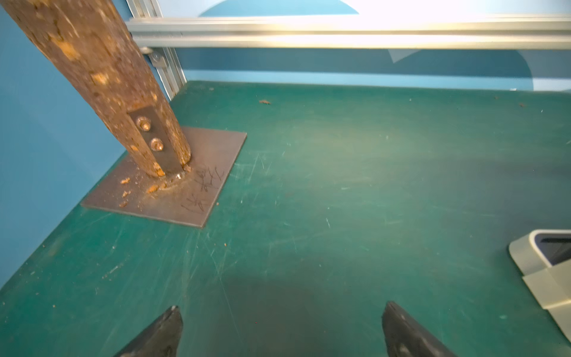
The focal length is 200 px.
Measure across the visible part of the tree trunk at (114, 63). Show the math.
Actual span ≈ 5.3 cm
Opposite edges: (80, 93), (136, 45)
Span in pixels = √((136 − 80)² + (93 − 45)²) = 74 px
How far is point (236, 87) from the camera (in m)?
0.348
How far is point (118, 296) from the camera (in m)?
0.154
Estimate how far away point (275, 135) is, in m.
0.263
